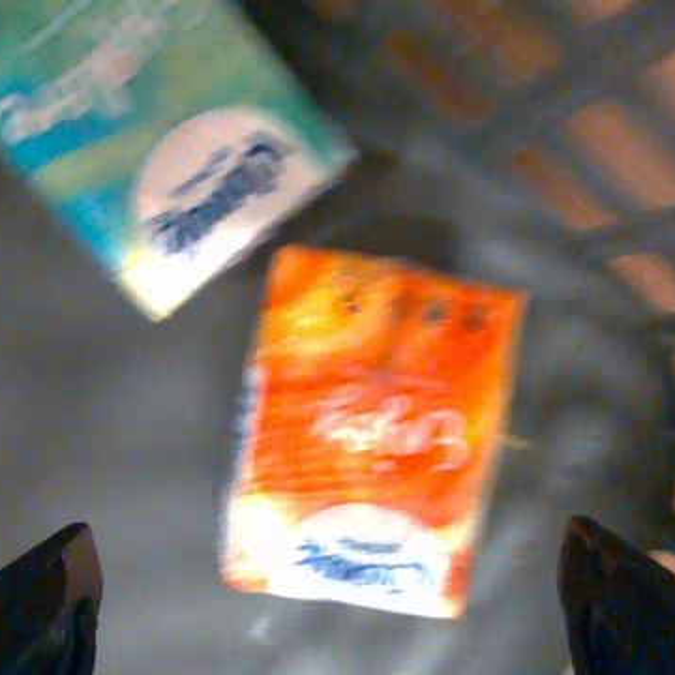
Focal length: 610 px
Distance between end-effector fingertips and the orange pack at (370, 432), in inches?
About 1.4 inches.
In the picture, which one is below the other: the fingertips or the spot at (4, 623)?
The spot at (4, 623).
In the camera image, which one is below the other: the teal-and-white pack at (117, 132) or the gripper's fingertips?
The gripper's fingertips.
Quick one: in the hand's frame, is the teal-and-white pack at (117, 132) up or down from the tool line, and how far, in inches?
Up by 2.3 inches.
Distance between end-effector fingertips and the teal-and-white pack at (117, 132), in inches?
About 3.3 inches.
